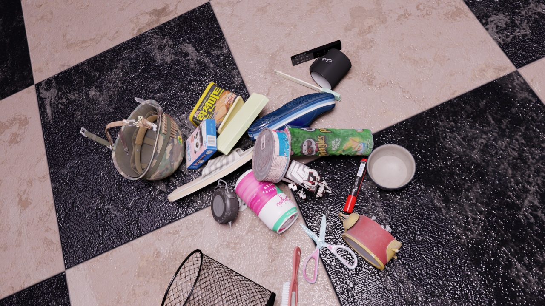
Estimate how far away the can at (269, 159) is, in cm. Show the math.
Opposite edges: (272, 129), (272, 182)
Physical size: about 12.9 cm
Apparent size = 182 - 129 = 53 px
Focal length: about 390 px
Depth = focal length * physical size / apparent size = 390 * 12.9 / 53 = 94.9 cm
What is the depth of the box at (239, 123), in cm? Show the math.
Opposite edges: (262, 94), (219, 151)
Physical size: about 19.3 cm
Apparent size = sqrt((262 - 219)^2 + (151 - 94)^2) = 71 px
Depth = focal length * physical size / apparent size = 390 * 19.3 / 71 = 106.0 cm
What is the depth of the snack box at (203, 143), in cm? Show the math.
Opposite edges: (201, 122), (201, 165)
Physical size: about 11.8 cm
Apparent size = 165 - 122 = 43 px
Depth = focal length * physical size / apparent size = 390 * 11.8 / 43 = 107.0 cm
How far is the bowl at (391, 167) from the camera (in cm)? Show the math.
Opposite edges: (366, 167), (415, 167)
Physical size: about 12.1 cm
Apparent size = 415 - 366 = 49 px
Depth = focal length * physical size / apparent size = 390 * 12.1 / 49 = 96.3 cm
